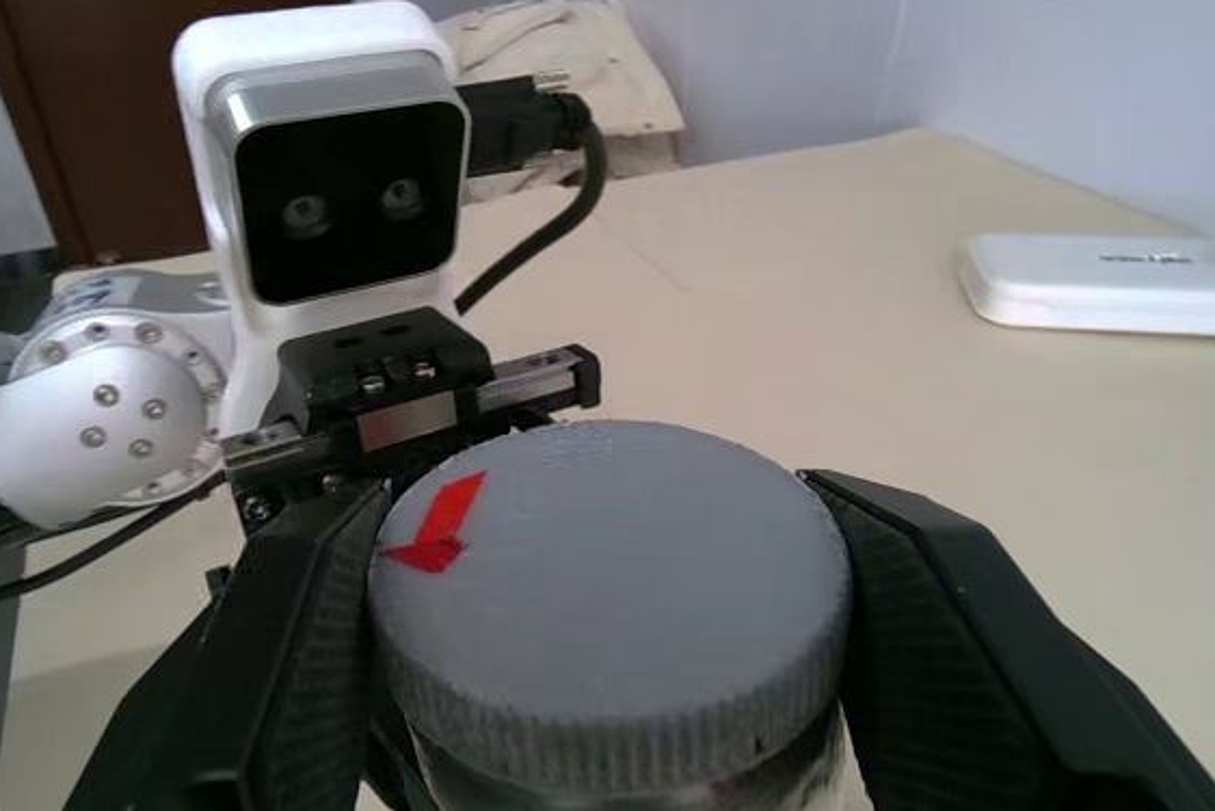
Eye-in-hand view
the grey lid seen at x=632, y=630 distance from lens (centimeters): 7.5
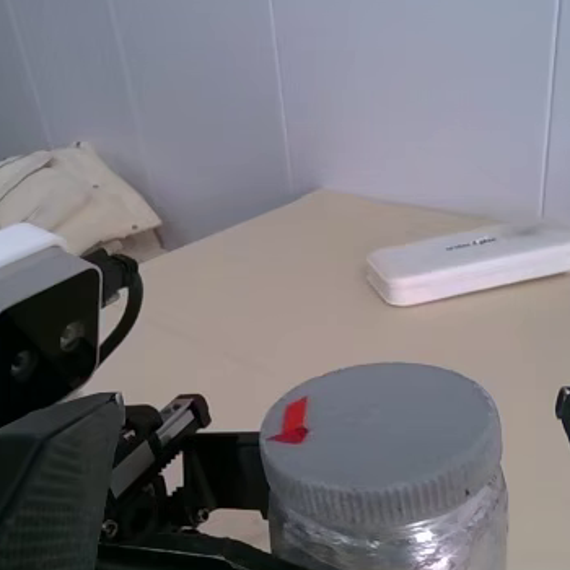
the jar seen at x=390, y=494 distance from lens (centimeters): 11.9
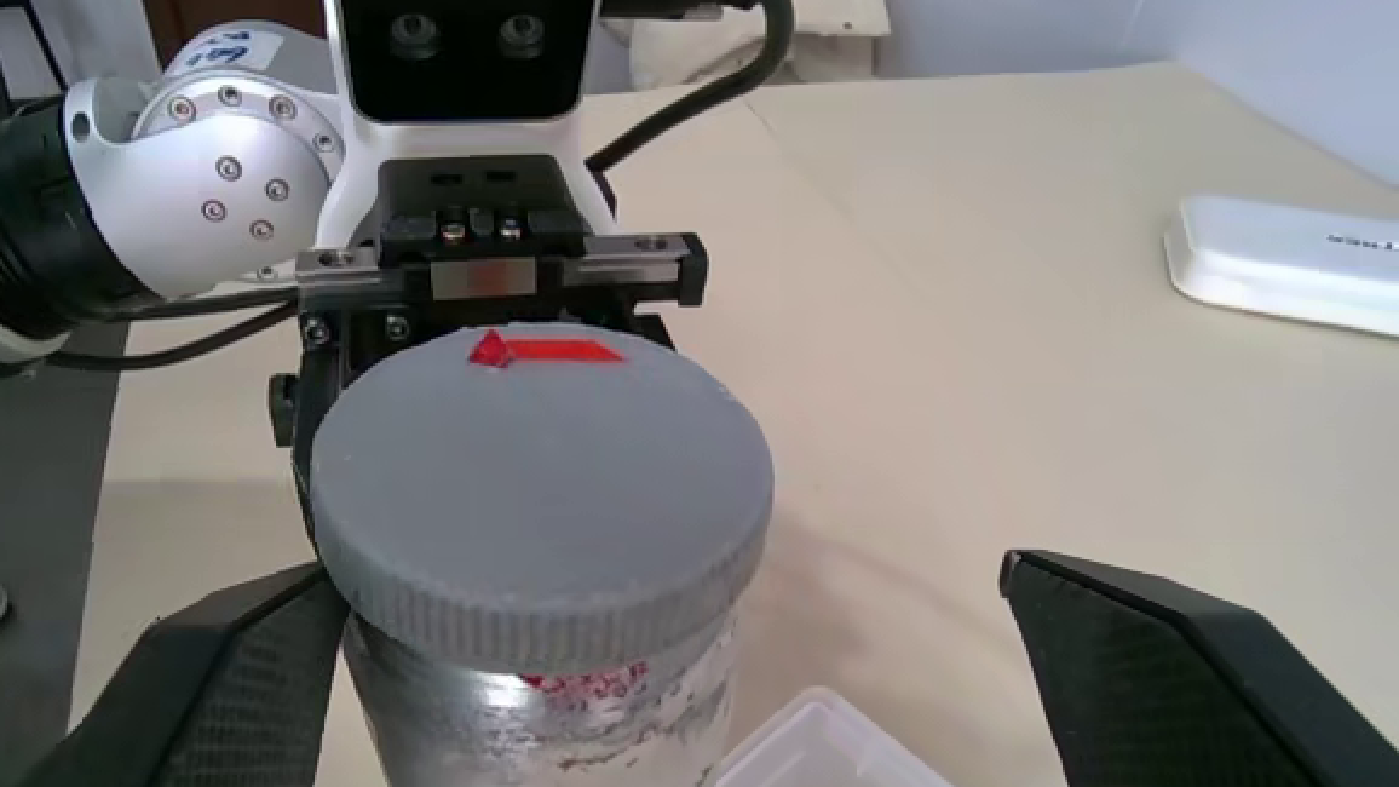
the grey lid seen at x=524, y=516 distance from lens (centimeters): 8.9
